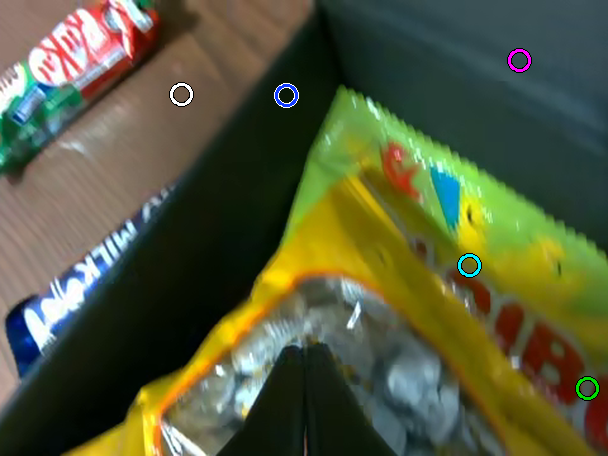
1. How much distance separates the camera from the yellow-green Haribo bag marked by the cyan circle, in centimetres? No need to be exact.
12 cm
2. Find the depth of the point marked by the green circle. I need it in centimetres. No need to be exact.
11 cm
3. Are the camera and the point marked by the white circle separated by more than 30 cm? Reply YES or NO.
NO
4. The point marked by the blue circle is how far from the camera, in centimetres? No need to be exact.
10 cm
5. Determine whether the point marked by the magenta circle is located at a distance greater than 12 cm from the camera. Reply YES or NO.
NO
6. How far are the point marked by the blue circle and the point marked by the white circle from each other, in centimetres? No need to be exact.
12 cm
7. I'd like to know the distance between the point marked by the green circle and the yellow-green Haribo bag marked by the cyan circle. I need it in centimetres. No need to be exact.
4 cm
